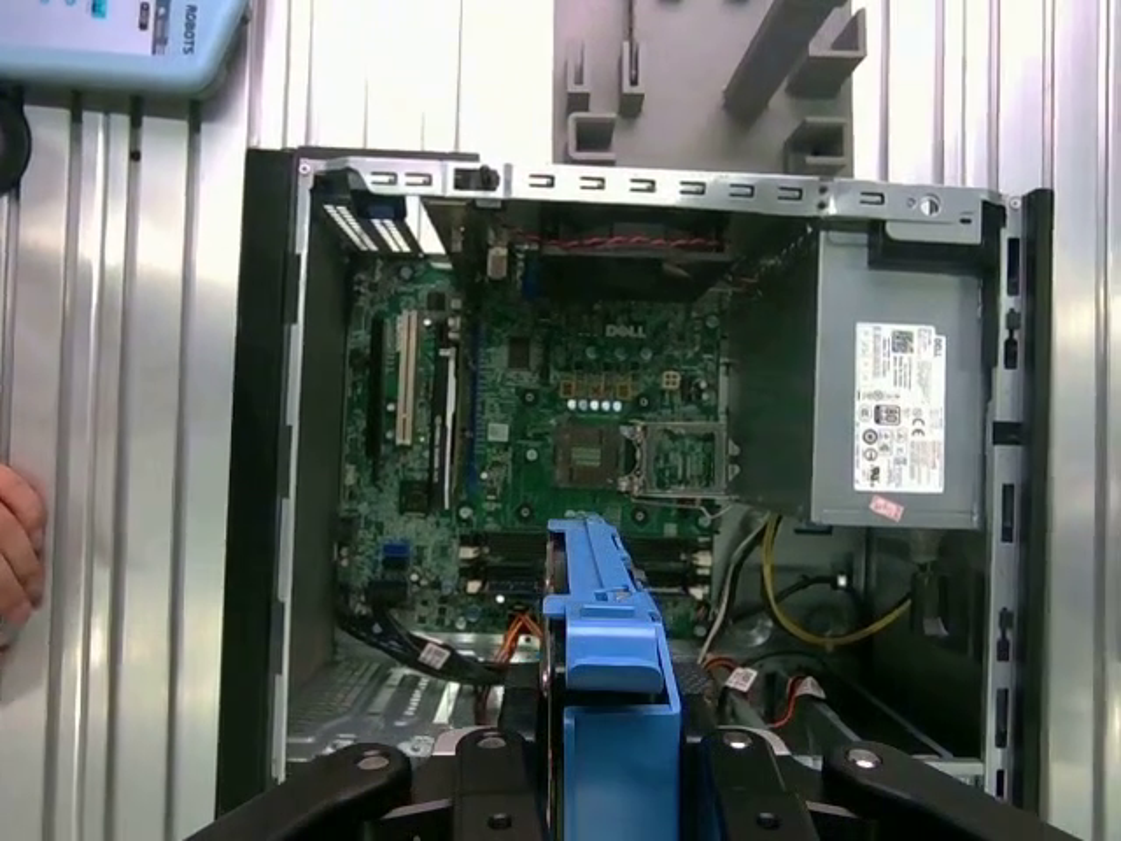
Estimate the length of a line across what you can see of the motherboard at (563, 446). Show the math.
Physical size ≈ 24.8 cm
Edges: (344, 435), (729, 455)
Apparent size = sqrt((729 - 344)^2 + (455 - 435)^2) = 386 px
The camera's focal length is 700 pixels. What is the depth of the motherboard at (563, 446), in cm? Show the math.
Depth = focal length * physical size / apparent size = 700 * 24.8 / 386 = 45.0 cm
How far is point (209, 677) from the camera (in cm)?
46.6
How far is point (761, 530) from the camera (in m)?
0.449
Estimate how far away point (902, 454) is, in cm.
32.0
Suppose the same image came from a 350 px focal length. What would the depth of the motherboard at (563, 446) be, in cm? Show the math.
Depth = focal length * physical size / apparent size = 350 * 24.8 / 386 = 22.5 cm
